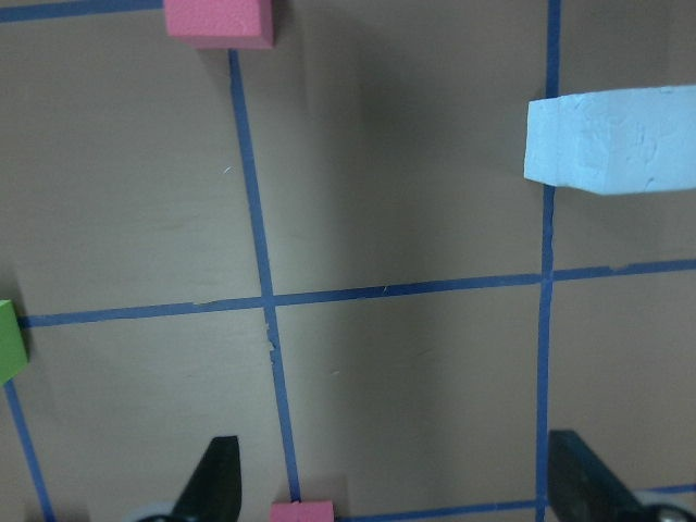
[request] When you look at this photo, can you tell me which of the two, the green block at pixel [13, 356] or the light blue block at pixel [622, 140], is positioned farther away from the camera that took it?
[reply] The green block.
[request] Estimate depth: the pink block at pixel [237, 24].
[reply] 320 mm.
